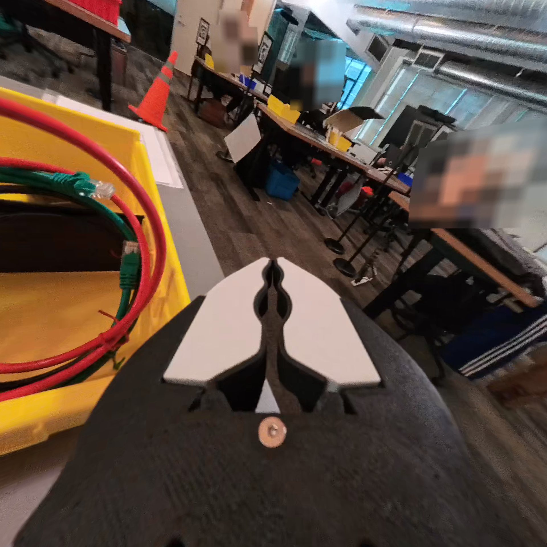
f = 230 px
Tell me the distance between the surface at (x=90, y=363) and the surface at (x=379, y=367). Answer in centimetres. 17.7 centimetres.
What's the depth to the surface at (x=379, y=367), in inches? 2.7 inches.
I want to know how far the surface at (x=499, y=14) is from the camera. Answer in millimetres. 3094 millimetres.
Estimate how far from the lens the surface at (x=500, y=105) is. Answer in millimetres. 4608 millimetres.
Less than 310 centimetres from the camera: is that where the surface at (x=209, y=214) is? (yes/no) Yes.
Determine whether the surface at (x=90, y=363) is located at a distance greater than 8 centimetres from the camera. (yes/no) Yes.
